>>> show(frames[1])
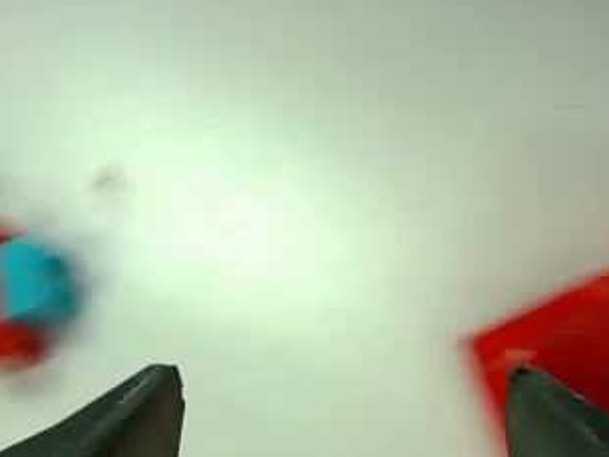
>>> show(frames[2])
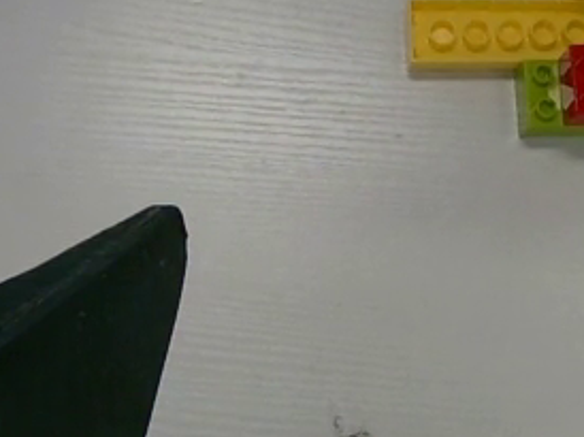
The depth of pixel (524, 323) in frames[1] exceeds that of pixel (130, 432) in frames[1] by 158 millimeters.
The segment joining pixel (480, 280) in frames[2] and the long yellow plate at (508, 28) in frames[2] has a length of 115 millimeters.
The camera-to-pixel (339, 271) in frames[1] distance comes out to 345 millimeters.
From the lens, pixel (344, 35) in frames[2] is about 379 millimeters away.
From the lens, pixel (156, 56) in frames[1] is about 385 millimeters away.
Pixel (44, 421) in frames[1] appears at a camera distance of 340 millimeters.
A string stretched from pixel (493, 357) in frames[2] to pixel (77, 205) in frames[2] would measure 188 millimeters.
